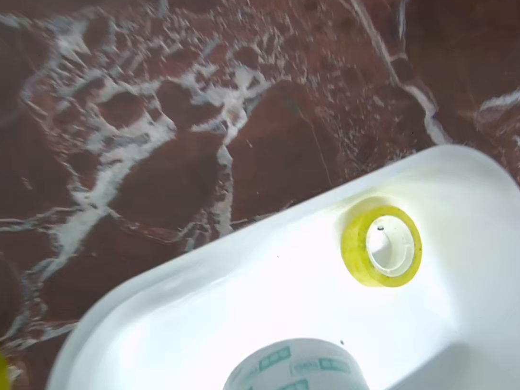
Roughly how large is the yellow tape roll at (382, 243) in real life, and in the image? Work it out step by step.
Actual size ≈ 5.2 cm
Opposite edges: (341, 246), (422, 246)
Size in the image = 422 − 341 = 81 px
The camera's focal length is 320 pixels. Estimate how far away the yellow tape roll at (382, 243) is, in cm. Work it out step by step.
Distance from the camera = focal length × actual size / size in the image = 320 × 5.2 / 81 = 20.5 cm
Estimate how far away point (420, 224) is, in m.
0.220
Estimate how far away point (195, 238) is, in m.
0.193
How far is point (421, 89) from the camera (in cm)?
24.5
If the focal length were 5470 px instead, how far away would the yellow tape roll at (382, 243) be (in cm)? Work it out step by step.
Distance from the camera = focal length × actual size / size in the image = 5470 × 5.2 / 81 = 351.2 cm
